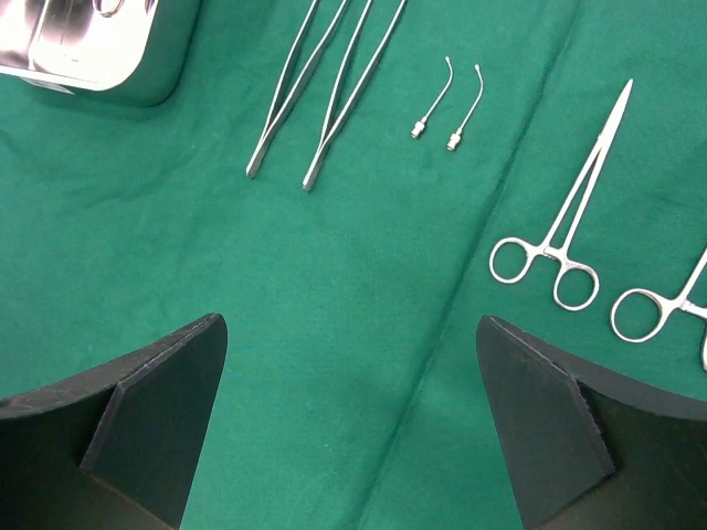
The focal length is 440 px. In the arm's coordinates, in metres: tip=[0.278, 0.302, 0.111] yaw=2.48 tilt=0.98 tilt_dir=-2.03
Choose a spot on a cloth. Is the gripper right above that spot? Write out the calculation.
Cloth: at (351, 287)
Spot straight below the gripper: (397, 311)
Offset right in the picture ≈ -0.027 m
Offset up in the picture ≈ 0.014 m
Picture right, in the arm's axes = (cos(yaw), sin(yaw)) = (cos(2.48), sin(2.48)) = (-0.789, 0.614)
Picture up, in the arm's axes = (-sin(yaw), cos(yaw)) = (-0.614, -0.789)
Move = offset right × picture right + offset up × picture up = -0.027 × (-0.789, 0.614) + 0.014 × (-0.614, -0.789) = (0.013, -0.028) m
Goal = tip + move = (0.278, 0.302) + (0.013, -0.028) = (0.291, 0.274) m
Distance to move = √(0.013² + (-0.028)²) = 0.031 m
Lined up (within 0.02 m)? 0.031 ≥ 0.02, so no
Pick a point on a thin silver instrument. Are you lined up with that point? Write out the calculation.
Thin silver instrument: at (534, 251)
Spot straight below the gripper: (397, 311)
Offset right in the picture ≈ 0.075 m
Offset up in the picture ≈ 0.034 m
Picture right, in the arm's axes = (cos(yaw), sin(yaw)) = (cos(2.48), sin(2.48)) = (-0.789, 0.614)
Picture up, in the arm's axes = (-sin(yaw), cos(yaw)) = (-0.614, -0.789)
Move = offset right × picture right + offset up × picture up = 0.075 × (-0.789, 0.614) + 0.034 × (-0.614, -0.789) = (-0.080, 0.019) m
Goal = tip + move = (0.278, 0.302) + (-0.080, 0.019) = (0.198, 0.321) m
Distance to move = √((-0.080)² + 0.019²) = 0.082 m
Lined up (within 0.02 m)? 0.082 ≥ 0.02, so no
